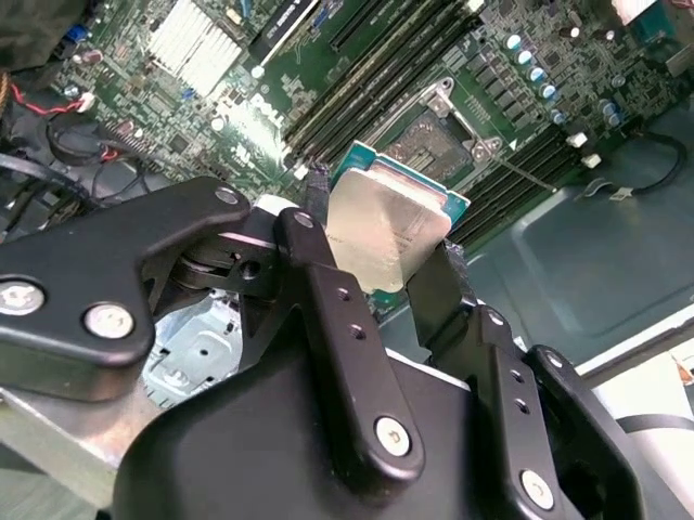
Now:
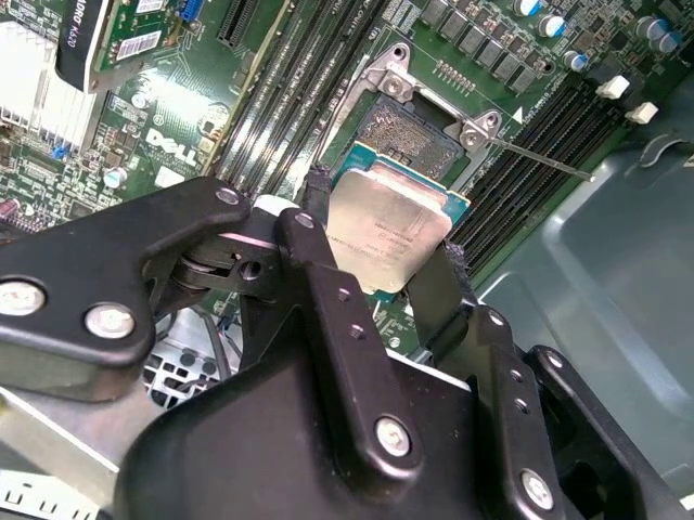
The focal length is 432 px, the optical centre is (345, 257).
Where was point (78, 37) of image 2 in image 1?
[275, 33]
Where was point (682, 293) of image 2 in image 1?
[592, 272]
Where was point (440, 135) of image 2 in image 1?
[459, 146]
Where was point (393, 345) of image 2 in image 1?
hidden
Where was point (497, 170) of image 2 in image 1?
[491, 178]
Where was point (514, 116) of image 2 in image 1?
[510, 144]
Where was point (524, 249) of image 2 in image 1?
[496, 240]
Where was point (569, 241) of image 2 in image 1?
[530, 239]
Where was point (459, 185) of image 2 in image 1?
[461, 185]
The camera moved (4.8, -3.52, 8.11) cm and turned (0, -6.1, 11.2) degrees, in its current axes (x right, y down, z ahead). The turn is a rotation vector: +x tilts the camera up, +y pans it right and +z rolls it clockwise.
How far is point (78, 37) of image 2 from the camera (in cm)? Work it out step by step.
In image 1: (275, 33)
Lens distortion: small
Corrected for the turn = (275, 33) rotated by (0, 6.1, -11.2) degrees = (280, 50)
Disparity in x = 280 − 78 = 202 px
Pixels from centre = 280 − 345 = -65 px
Depth = (focal length × move right − pixels from centre × move ahead) ÷ disparity = (432 × 4.8 − (-65) × 8.11) ÷ 202 = (2073.6 − (-527.15)) ÷ 202 = 2600.75 ÷ 202 = 12.9 cm
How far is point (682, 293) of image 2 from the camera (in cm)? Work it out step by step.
In image 1: (592, 272)
Lens distortion: small
Corrected for the turn = (592, 272) rotated by (0, 6.1, -11.2) degrees = (655, 217)
Disparity in y = 217 − 293 = -76 px
Pixels from centre = 217 − 257 = -40 px
Depth = (focal length × move down − pixels from centre × move ahead) ÷ disparity = (432 × (-3.52) − (-40) × 8.11) ÷ (-76) = (-1520.64 − (-324.4)) ÷ (-76) = -1196.24 ÷ (-76) = 15.7 cm
